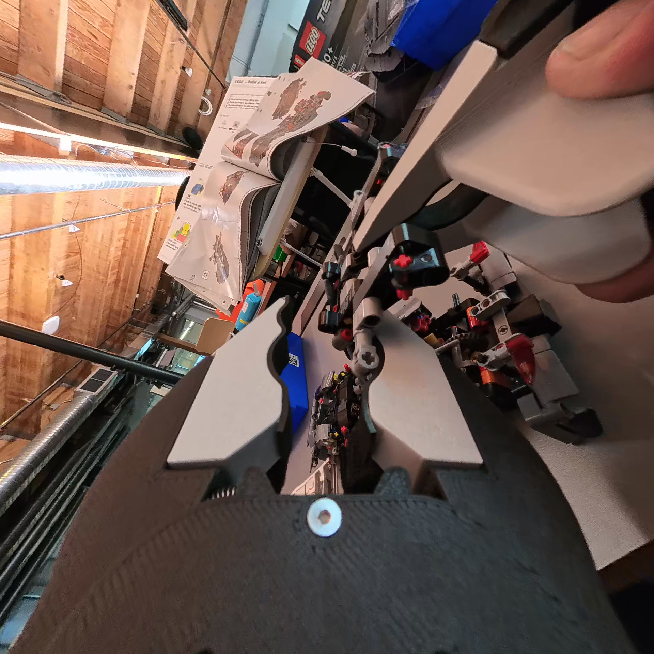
which is nearer, the blue bin located at column 296, row 381 or the spot at pixel column 461, row 201
Tell me briefly.
The spot at pixel column 461, row 201 is closest.
Given 0.057m, is the spot at pixel column 614, row 432 nearer the camera than that? Return a boolean.
false
Find which of the open instruction booklet located at column 268, row 159 and the set box located at column 318, row 34 lies farther from the camera. Tell me briefly.
The set box is the more distant one.
How long would a straight line from the blue bin located at column 296, row 381 to the open instruction booklet located at column 268, row 159 be (m)? Tell me briefly.
Just about 0.372m.
